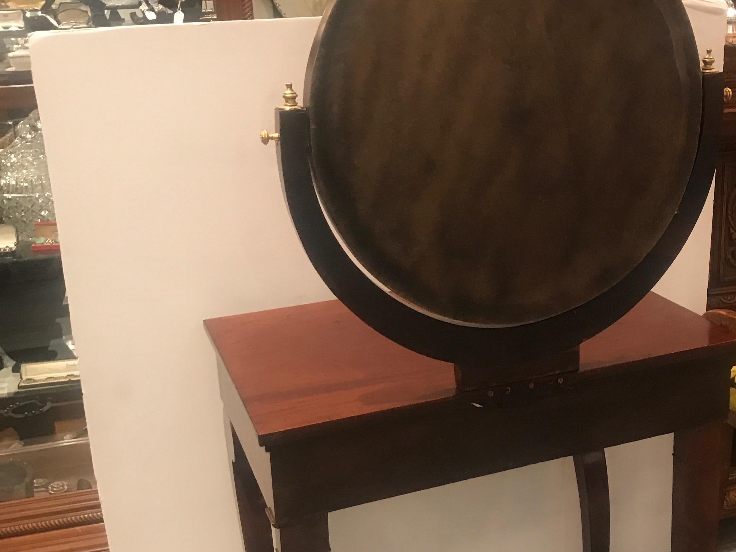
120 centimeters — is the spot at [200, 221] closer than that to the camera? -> No.
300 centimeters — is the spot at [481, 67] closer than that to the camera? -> Yes.
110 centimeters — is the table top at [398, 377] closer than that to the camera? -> No.
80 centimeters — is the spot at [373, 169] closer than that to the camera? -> No.
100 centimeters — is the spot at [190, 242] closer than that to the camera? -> No.
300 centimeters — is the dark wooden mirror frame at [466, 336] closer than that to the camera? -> Yes.
